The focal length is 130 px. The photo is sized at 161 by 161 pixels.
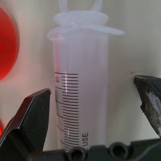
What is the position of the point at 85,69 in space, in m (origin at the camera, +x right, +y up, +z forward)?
(0.003, 0.007, 0.084)

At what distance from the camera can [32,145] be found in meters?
0.065

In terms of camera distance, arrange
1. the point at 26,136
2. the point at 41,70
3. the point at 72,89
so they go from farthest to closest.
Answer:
1. the point at 41,70
2. the point at 72,89
3. the point at 26,136

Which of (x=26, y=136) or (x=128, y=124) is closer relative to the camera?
(x=26, y=136)

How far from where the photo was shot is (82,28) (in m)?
0.084

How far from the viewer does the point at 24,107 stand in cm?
7.1

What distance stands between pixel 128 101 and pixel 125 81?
0.050ft

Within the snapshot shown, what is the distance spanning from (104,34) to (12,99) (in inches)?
4.19

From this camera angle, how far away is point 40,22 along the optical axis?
4.43 inches

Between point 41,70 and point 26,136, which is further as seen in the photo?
point 41,70

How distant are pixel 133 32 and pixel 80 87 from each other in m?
0.054

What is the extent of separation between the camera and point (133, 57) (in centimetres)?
9.6

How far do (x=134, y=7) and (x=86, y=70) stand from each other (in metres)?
0.056

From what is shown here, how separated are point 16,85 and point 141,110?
4.42 inches

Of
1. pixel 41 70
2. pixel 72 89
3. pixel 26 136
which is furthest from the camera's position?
pixel 41 70

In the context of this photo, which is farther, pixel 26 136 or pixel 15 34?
pixel 15 34

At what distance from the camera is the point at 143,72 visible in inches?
3.79

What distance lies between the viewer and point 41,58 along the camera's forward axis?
0.382 feet

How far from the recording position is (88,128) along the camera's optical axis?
90 millimetres

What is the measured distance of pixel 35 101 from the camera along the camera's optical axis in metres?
0.078

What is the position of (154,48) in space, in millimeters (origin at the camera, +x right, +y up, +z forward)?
(52, 23, 93)

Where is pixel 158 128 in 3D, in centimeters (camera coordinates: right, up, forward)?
(4.3, -2.6, 7.2)
